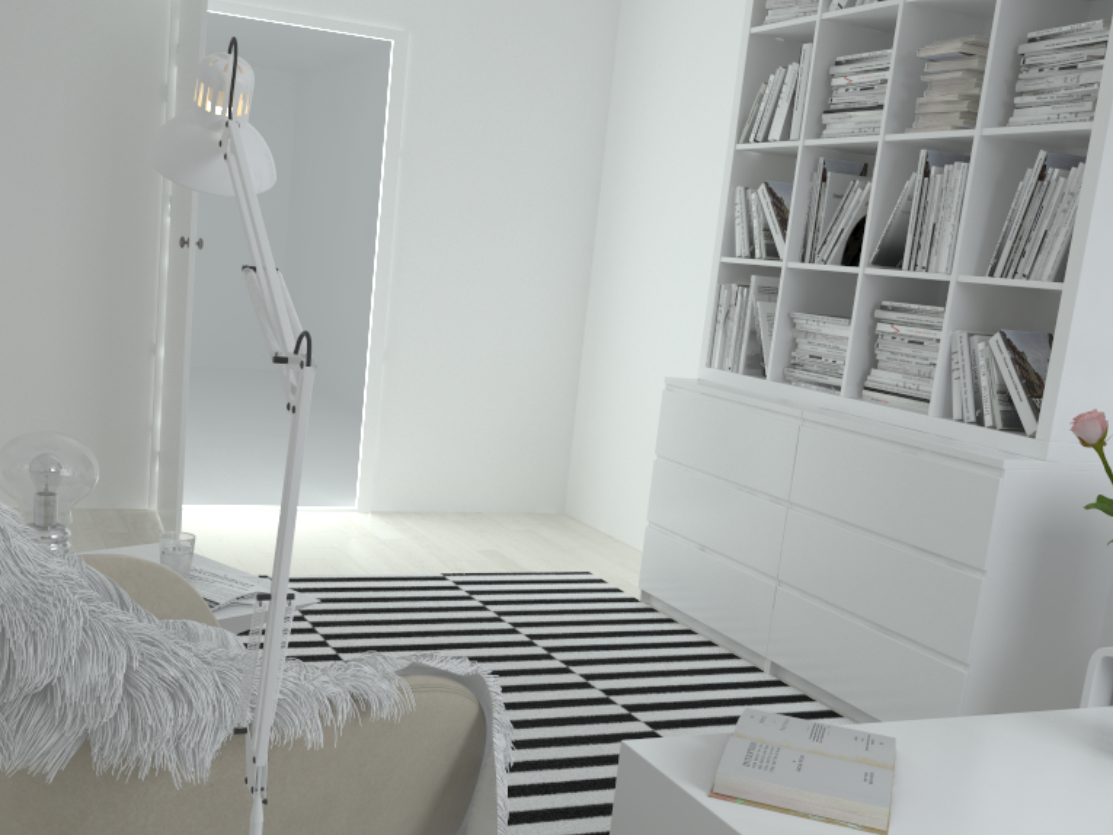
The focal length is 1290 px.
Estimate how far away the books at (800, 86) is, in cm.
409.0
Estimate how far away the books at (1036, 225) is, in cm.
328.5
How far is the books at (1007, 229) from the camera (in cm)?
338.2
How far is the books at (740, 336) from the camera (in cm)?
440.1
